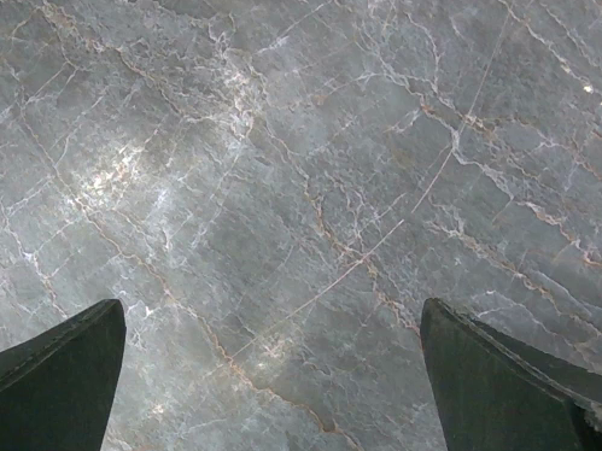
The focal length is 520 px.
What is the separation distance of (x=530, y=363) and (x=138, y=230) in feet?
0.49

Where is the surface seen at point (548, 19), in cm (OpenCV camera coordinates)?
(8.2, -6.8, 18.0)

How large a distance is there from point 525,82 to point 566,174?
34 millimetres

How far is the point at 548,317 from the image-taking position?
0.18 meters

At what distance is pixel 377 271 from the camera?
0.19m

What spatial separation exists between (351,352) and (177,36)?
13.5cm

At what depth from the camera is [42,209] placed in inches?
8.12

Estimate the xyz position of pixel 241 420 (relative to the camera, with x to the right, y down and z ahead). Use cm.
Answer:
(-2.3, 7.6, 19.7)

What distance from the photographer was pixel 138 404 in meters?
0.20

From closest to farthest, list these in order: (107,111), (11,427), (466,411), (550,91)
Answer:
(11,427), (466,411), (550,91), (107,111)

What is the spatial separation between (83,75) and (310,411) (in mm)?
157

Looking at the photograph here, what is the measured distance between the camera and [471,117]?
0.18 meters

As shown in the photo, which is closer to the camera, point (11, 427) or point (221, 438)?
point (11, 427)

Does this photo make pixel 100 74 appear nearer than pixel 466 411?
No

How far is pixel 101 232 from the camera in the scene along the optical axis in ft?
0.67

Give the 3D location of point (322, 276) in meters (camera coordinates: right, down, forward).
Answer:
(0.008, 0.019, 0.192)

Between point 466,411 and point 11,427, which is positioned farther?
point 466,411

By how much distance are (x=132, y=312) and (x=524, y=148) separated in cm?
15.6

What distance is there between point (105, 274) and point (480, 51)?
0.16 metres

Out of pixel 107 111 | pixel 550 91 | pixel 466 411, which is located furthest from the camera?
pixel 107 111

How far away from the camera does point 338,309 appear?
0.19 metres

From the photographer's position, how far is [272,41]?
192mm

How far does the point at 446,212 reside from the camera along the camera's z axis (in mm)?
185
